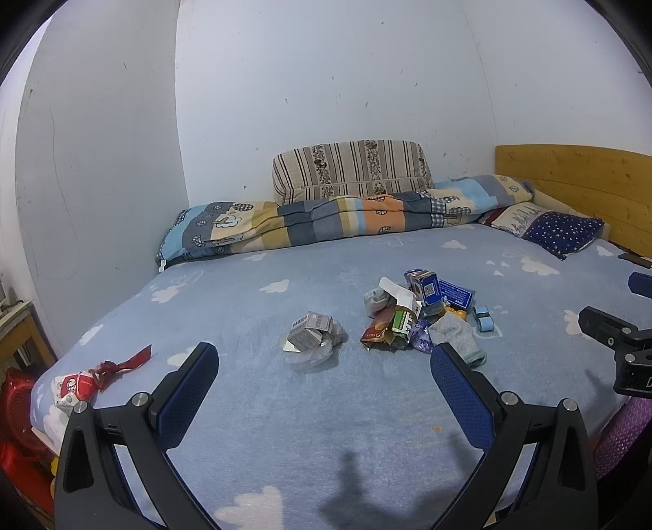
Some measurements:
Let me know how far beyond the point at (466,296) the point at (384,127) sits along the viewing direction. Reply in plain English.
By about 30.9 inches.

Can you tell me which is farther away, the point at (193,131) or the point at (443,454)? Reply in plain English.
Looks like the point at (193,131).

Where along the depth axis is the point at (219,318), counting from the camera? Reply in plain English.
It's 19.9 inches away.

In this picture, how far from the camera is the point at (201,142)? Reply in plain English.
Its depth is about 44.9 inches.

